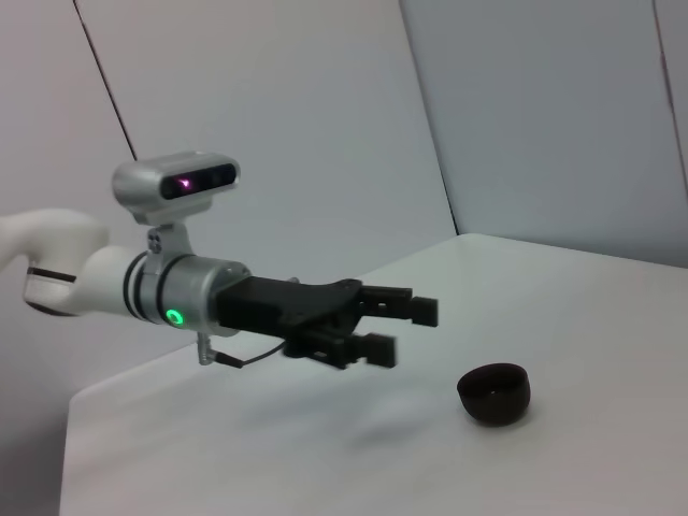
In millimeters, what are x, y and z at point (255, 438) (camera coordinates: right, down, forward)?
(-82, 153, 560)

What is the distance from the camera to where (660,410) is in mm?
433

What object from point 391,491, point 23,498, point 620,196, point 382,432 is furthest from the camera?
point 23,498

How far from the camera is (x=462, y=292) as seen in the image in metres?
0.754

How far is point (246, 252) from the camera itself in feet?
2.881

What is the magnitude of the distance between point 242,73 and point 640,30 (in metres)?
0.470

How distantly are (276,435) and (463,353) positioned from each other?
0.184m

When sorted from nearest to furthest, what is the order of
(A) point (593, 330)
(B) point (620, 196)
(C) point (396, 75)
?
(A) point (593, 330), (B) point (620, 196), (C) point (396, 75)

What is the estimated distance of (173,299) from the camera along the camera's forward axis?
0.489 meters

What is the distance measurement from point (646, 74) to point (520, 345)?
0.919ft

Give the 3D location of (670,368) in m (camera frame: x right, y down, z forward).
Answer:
(0.232, 0.079, 0.479)

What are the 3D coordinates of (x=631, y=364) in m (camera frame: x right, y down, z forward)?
(0.212, 0.080, 0.498)

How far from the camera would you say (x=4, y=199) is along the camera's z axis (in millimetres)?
759

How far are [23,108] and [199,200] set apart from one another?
390mm

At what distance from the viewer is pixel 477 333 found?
63.3cm

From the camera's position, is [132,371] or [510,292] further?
[132,371]

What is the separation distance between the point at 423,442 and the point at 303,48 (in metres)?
0.578

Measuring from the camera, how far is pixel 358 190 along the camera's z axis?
92.5 cm

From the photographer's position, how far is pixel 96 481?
0.568 meters

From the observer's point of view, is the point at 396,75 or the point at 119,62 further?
the point at 396,75

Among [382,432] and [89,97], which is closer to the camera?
[382,432]

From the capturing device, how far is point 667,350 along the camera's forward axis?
19.74 inches

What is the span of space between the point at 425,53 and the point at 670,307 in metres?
0.497
